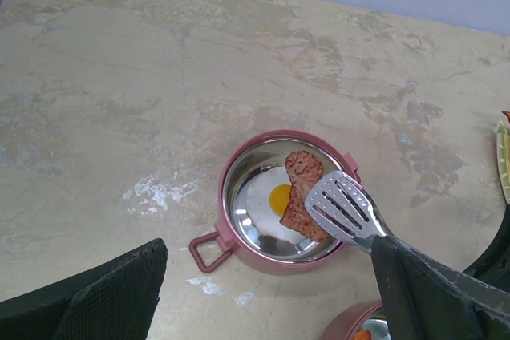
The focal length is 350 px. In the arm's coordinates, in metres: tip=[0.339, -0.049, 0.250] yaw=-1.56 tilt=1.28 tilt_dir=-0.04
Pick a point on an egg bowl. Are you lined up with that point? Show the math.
Egg bowl: pixel (270, 145)
Where the gripper would land, going straight down: (242, 300)
Offset right in the image ≈ 0.017 m
Offset up in the image ≈ 0.156 m
Image right, in the arm's axes = (cos(yaw), sin(yaw)) = (cos(-1.56), sin(-1.56)) = (0.011, -1.000)
Image up, in the arm's axes = (-sin(yaw), cos(yaw)) = (1.000, 0.011)
Move = offset right × image right + offset up × image up = 0.017 × (0.011, -1.000) + 0.156 × (1.000, 0.011) = (0.156, -0.015) m
Goal = tip + move = (0.339, -0.049) + (0.156, -0.015) = (0.495, -0.064) m
Length of the move = √(0.156² + (-0.015)²) = 0.157 m
Lined up (within 0.02 m)? 0.157 ≥ 0.02, so no
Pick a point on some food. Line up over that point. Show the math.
Food: pixel (304, 165)
Where the gripper would land, going straight down: (242, 300)
Offset right in the image ≈ 0.040 m
Offset up in the image ≈ 0.102 m
Image right, in the arm's axes = (cos(yaw), sin(yaw)) = (cos(-1.56), sin(-1.56)) = (0.011, -1.000)
Image up, in the arm's axes = (-sin(yaw), cos(yaw)) = (1.000, 0.011)
Move = offset right × image right + offset up × image up = 0.040 × (0.011, -1.000) + 0.102 × (1.000, 0.011) = (0.102, -0.039) m
Goal = tip + move = (0.339, -0.049) + (0.102, -0.039) = (0.441, -0.088) m
Length of the move = √(0.102² + (-0.039)²) = 0.109 m
Already lined up (within 0.02 m)? 0.109 ≥ 0.02, so no
